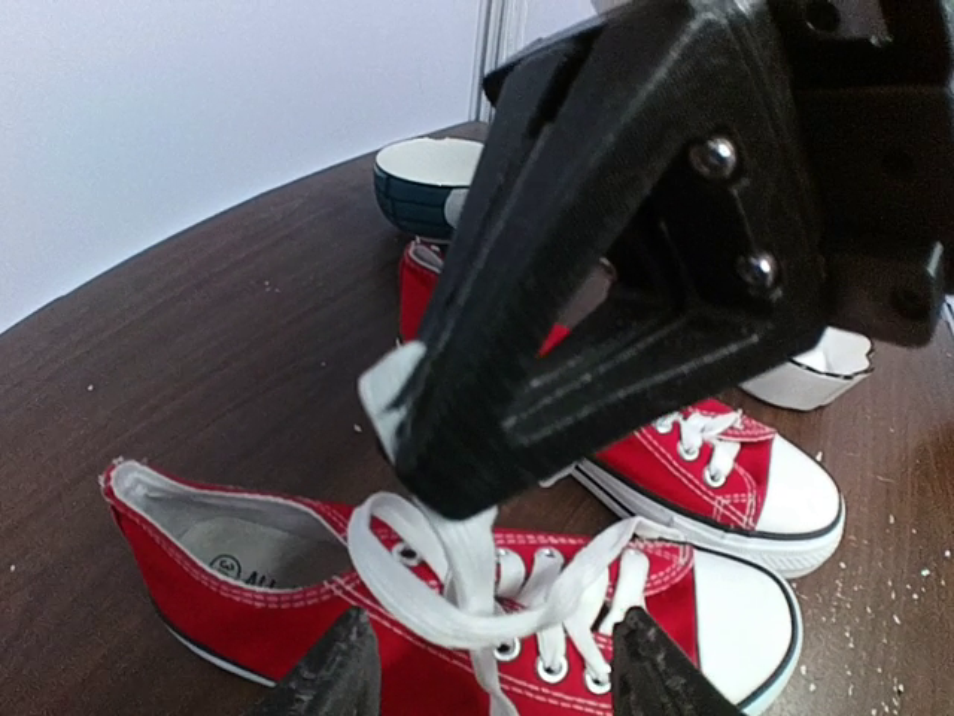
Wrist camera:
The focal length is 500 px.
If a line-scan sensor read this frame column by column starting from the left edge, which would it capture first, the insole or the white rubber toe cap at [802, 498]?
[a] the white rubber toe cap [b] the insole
[b] the insole

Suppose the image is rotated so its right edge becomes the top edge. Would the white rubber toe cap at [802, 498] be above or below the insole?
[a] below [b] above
[b] above

